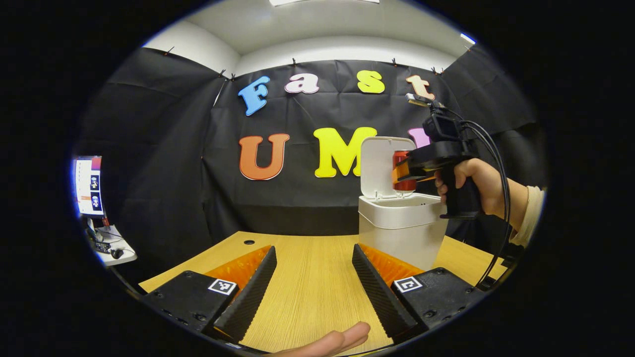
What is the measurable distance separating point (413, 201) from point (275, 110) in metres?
0.860

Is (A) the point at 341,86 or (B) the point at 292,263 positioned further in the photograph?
(A) the point at 341,86

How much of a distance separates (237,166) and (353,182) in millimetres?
619

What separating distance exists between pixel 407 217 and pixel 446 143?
15.5cm

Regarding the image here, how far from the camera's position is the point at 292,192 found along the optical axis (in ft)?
2.531

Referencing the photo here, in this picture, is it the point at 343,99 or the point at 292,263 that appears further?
the point at 343,99

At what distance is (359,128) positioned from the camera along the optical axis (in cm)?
79.1

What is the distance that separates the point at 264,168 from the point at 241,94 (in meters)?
0.627

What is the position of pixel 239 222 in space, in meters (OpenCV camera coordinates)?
(-0.419, 0.258, 0.777)

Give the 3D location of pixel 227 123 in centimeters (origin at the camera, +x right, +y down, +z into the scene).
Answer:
(-53.8, -40.0, 79.8)

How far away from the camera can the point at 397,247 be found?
0.792 feet

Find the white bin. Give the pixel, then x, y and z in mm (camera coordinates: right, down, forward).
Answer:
[402, 232], at (153, 103, 238)

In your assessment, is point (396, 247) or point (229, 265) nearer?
point (229, 265)

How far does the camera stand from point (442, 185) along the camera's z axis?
21.0cm

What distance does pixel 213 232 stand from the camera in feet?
2.452

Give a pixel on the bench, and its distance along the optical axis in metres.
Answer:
(308,277), 0.384 metres

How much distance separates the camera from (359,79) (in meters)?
0.807

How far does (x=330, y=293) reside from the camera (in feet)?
0.985

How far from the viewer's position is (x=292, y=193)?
0.770m
